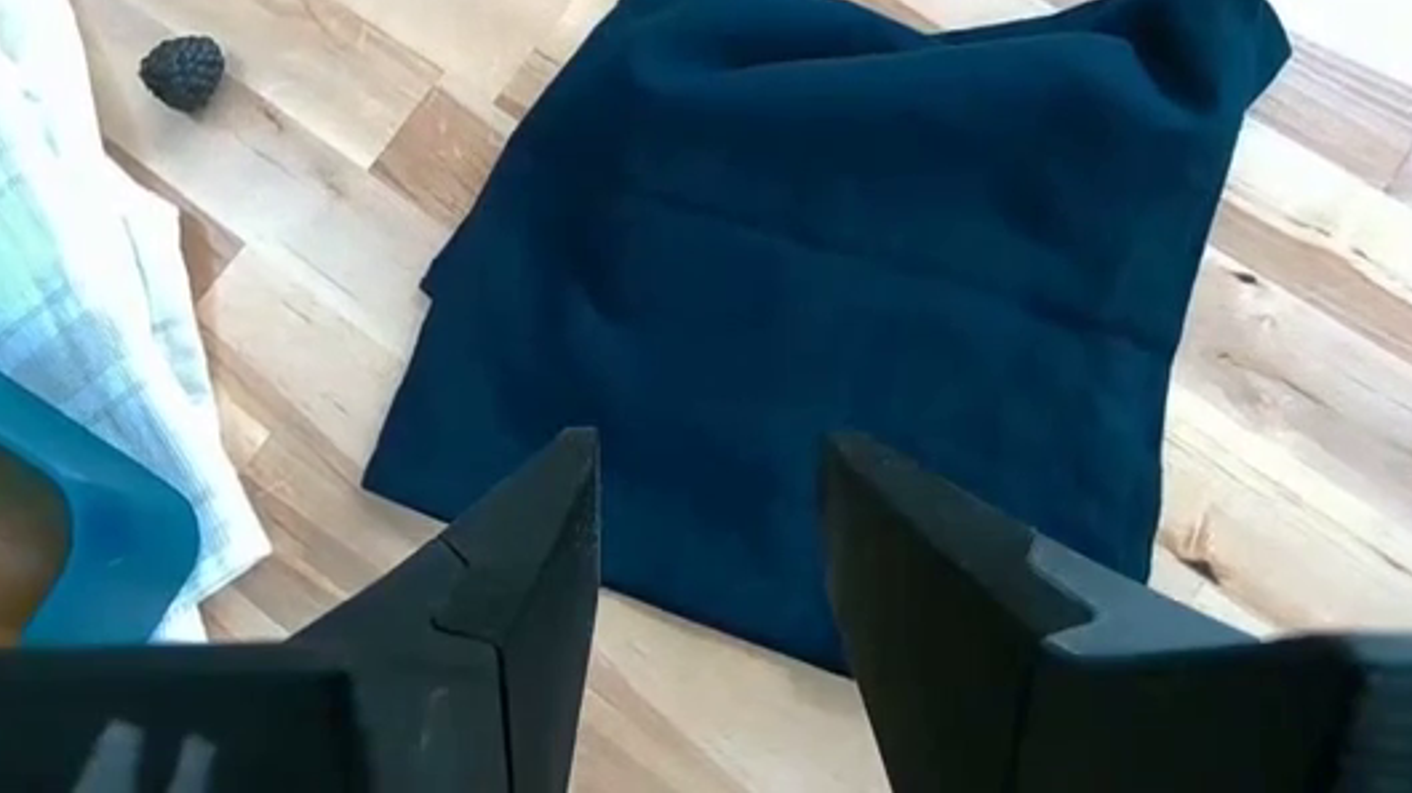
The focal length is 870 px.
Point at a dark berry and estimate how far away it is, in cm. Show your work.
Location: (182, 68)
Opposite edges: (165, 103), (198, 36)
Size in pixels = √((198 − 165)² + (103 − 36)²) = 75 px
Actual size ≈ 2.6 cm
Depth = focal length × actual size ÷ size in pixels = 870 × 2.6 ÷ 75 = 30.2 cm
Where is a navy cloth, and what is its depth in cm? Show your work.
Location: (836, 220)
Opposite edges: (502, 158), (1176, 342)
Size in pixels = √((1176 − 502)² + (342 − 158)²) = 699 px
Actual size ≈ 21.8 cm
Depth = focal length × actual size ÷ size in pixels = 870 × 21.8 ÷ 699 = 27.1 cm
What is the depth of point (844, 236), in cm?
26.4
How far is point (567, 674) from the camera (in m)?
0.08
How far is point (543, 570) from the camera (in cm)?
7.0
